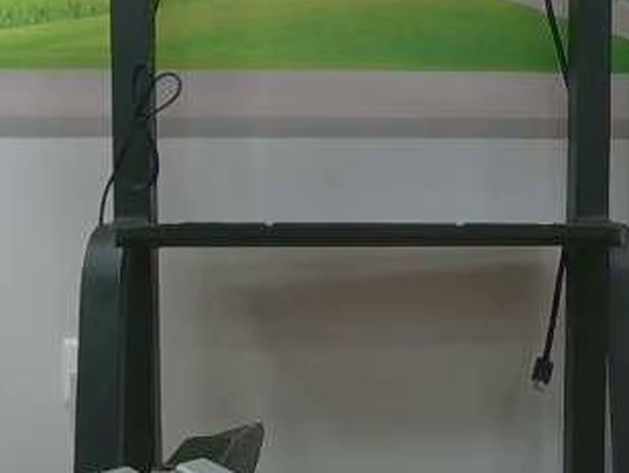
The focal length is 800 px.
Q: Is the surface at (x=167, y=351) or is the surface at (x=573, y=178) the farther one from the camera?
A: The surface at (x=167, y=351).
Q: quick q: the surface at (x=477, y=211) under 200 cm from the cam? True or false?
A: True.
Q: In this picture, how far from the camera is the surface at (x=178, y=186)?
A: 104.5 cm.
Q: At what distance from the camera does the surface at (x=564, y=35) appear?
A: 99.5 cm.
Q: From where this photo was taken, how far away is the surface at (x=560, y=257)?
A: 93.3 cm.
